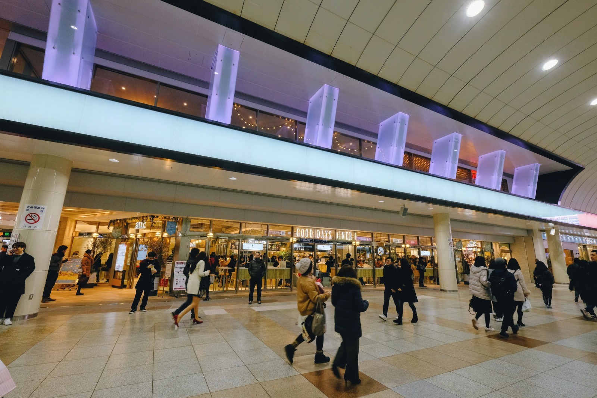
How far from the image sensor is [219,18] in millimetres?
7125

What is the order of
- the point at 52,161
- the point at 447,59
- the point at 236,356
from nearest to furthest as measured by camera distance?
1. the point at 236,356
2. the point at 52,161
3. the point at 447,59

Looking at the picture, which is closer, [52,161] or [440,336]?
[440,336]

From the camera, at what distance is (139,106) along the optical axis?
666 cm

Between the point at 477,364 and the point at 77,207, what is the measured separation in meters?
12.5

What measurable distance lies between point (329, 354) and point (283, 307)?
4.49 m

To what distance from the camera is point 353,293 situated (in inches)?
137

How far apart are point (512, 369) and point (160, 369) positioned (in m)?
5.37

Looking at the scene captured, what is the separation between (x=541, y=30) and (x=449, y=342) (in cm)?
945

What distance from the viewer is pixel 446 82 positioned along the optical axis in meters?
9.42

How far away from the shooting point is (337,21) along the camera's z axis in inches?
290

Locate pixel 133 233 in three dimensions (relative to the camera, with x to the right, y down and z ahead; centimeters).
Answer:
(-824, 174, 1283)

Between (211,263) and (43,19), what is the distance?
896 centimetres

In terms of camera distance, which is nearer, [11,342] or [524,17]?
[11,342]

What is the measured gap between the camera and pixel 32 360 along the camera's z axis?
3.98 meters

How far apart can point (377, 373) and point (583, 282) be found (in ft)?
25.5

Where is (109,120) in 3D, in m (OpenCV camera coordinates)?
(-4.64, -1.93, 6.32)

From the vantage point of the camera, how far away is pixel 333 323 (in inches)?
264

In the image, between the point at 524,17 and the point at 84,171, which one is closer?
the point at 524,17

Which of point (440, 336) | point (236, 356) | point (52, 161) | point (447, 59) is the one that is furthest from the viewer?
point (447, 59)

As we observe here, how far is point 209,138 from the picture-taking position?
730cm

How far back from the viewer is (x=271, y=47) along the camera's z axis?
807 centimetres

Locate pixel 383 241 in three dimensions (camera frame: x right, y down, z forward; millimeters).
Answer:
(5263, 2661, 15977)
